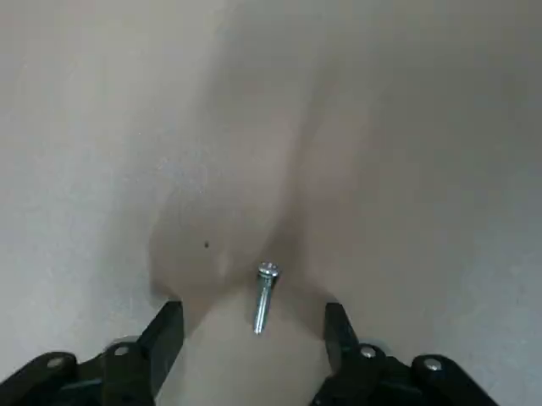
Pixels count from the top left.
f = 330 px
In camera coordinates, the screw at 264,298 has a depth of 14.9 centimetres.
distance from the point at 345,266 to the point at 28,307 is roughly 14.8 centimetres
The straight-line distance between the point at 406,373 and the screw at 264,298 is 6.7 centimetres.
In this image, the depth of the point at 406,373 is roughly 10.0 centimetres.
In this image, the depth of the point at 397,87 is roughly 13.3 centimetres.
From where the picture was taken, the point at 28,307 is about 15.2 centimetres away.
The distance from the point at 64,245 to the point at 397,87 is 15.9 centimetres.
